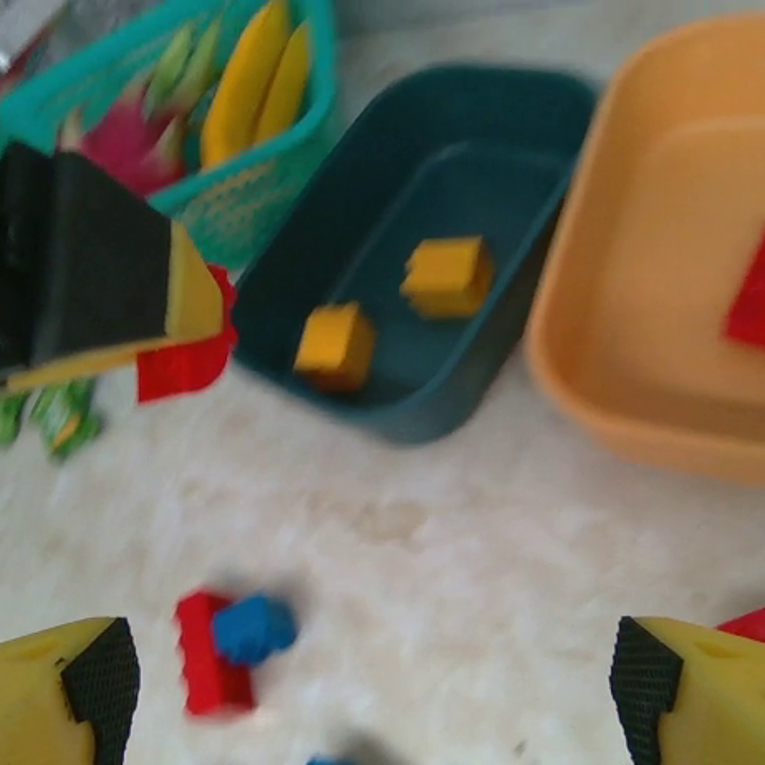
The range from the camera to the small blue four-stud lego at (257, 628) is 32.4 cm.
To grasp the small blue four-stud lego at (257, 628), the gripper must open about 4.1 cm.
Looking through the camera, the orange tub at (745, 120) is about 36.0 cm away.
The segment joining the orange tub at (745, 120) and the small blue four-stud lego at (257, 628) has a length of 38.1 cm.
